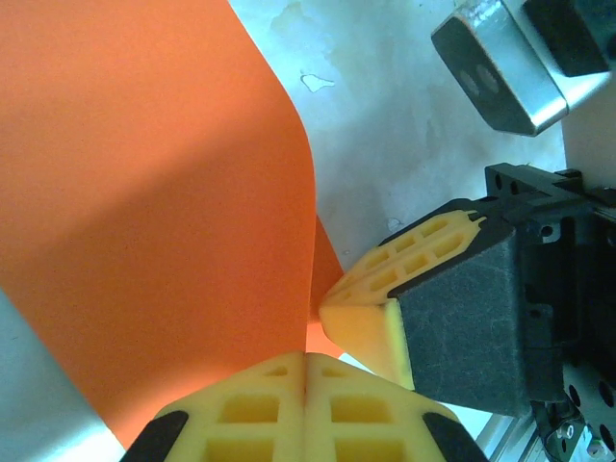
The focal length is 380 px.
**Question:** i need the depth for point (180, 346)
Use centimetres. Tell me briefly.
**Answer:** About 11.9 cm from the camera.

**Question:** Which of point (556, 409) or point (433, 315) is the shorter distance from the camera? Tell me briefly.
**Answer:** That's point (433, 315).

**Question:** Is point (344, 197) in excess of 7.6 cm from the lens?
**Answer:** yes

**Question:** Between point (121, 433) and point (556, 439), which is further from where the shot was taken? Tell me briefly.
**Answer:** point (556, 439)

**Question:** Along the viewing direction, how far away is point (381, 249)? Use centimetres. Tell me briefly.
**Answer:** It's about 14.9 cm away.

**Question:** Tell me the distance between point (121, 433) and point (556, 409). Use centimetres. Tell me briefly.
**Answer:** Estimated: 30.1 cm.

